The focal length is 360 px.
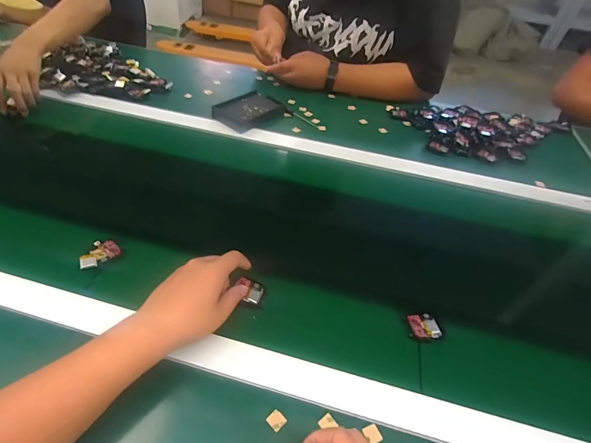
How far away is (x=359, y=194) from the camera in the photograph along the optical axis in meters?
1.116

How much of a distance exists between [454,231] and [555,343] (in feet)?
1.122

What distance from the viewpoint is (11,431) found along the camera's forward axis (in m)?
0.252

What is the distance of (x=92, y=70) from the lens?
755mm

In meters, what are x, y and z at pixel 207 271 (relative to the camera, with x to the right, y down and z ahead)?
(-0.097, 0.055, 0.385)

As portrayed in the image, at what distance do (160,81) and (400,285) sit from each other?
0.842m

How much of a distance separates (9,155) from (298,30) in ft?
3.320

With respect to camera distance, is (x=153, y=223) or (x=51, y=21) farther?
(x=153, y=223)

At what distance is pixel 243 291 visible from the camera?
42.8 cm

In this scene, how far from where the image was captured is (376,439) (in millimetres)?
361

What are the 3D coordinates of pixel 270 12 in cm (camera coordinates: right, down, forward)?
(-7.4, -59.7, 102.1)

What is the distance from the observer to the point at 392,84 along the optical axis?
34.47 inches

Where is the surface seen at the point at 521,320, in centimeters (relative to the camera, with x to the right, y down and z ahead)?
(51.4, 22.6, 87.7)

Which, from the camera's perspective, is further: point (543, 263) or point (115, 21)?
point (115, 21)

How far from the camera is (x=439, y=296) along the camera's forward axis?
3.372 ft

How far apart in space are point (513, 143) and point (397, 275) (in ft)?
1.529

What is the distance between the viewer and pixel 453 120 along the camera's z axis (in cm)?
80.0

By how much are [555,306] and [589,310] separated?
0.062m

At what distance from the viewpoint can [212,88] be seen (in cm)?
83.5

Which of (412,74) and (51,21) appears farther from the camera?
(412,74)

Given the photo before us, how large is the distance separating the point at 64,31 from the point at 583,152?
115.4 cm

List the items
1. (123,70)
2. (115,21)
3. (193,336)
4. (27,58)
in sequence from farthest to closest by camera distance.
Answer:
(115,21), (123,70), (27,58), (193,336)

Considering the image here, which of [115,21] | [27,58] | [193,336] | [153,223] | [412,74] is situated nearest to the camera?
[193,336]
